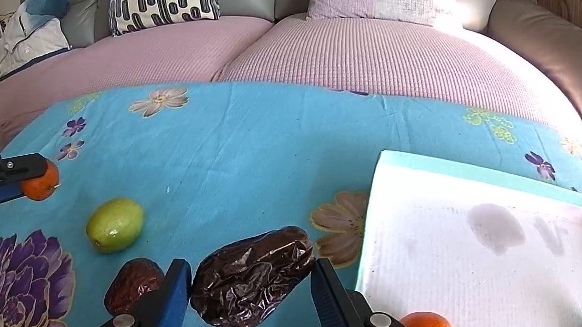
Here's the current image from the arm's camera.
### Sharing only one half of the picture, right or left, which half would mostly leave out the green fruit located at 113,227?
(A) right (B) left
A

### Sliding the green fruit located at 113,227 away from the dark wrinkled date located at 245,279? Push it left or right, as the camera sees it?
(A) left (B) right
A

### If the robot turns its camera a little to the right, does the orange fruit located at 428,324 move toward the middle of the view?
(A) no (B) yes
B

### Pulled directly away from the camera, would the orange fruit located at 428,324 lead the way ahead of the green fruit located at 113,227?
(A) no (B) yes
A

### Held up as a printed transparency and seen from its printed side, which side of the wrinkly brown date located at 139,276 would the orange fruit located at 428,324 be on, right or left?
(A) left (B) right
B

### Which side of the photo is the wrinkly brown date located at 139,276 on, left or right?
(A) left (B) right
A

